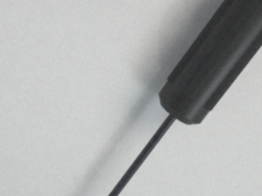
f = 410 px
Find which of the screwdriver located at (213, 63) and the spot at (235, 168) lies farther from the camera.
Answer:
The spot at (235, 168).
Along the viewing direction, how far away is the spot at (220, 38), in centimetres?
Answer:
15.1cm.
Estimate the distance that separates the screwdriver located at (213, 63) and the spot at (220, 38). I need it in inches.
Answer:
0.4in.
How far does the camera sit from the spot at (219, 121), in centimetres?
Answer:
18.2cm.
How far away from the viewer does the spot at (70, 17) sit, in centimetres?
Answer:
16.4cm.
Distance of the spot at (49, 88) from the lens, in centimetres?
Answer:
17.3cm.
